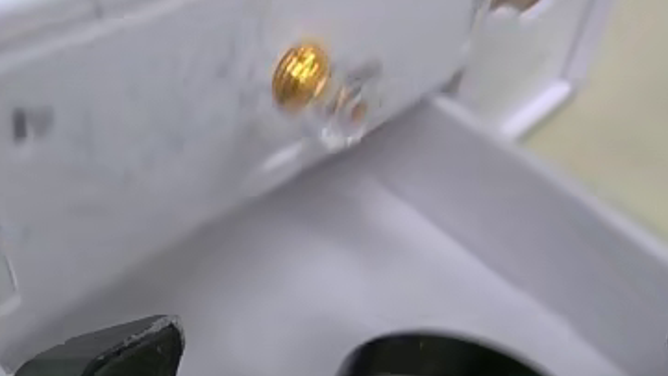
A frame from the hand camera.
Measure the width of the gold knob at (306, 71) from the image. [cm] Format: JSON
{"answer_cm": 1.5}
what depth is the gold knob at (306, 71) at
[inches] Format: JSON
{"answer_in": 6.0}
